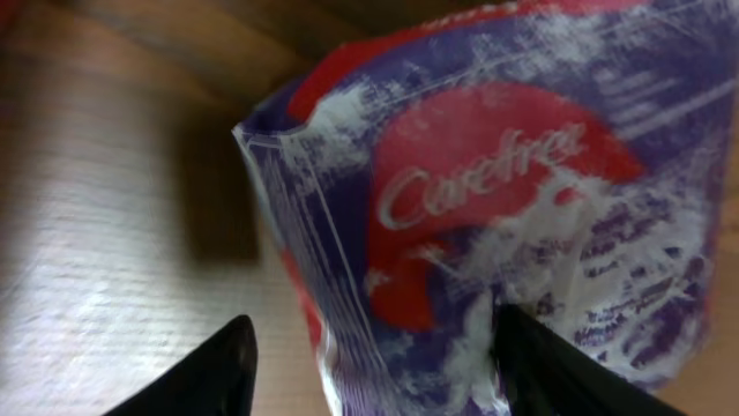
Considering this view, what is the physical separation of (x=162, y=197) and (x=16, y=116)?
3.4cm

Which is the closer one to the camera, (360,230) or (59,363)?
(360,230)

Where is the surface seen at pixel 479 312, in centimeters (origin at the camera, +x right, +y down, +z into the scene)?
(2.3, 2.2, 7.7)

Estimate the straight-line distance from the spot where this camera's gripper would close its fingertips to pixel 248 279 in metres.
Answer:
0.042

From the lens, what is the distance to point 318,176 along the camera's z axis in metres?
0.064

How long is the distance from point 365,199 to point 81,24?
0.079 m

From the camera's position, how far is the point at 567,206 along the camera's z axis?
0.075 metres

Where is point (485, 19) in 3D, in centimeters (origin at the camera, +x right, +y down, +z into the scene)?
(2.1, -3.4, 6.7)

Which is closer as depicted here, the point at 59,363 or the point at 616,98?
the point at 616,98

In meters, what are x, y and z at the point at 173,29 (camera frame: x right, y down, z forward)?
(-0.047, -0.044, 0.092)

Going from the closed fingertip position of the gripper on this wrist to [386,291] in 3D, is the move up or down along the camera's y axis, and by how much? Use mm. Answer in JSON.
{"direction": "up", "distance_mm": 19}

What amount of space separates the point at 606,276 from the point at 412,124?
6.1 cm

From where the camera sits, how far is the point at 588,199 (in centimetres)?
7.6

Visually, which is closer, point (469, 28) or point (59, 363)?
point (469, 28)

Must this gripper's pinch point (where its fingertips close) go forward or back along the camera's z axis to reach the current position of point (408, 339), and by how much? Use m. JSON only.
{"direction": "back", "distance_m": 0.020}

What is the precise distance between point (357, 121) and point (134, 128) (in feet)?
0.215

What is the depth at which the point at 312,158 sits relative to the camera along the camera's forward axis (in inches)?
2.47

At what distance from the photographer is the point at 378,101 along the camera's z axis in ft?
0.199

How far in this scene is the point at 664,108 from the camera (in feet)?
0.253

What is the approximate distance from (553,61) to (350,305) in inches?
2.34

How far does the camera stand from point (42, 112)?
0.281 ft

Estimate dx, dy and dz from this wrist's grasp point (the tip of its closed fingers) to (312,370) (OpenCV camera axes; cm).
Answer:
(-1.8, 2.2, 3.5)

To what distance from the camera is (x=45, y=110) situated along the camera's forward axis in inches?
3.38

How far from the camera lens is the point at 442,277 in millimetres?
71
